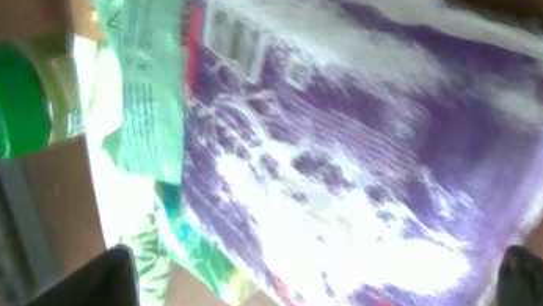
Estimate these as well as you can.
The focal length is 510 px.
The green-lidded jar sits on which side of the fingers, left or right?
Left.

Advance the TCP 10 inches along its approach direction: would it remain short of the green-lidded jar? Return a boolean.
False

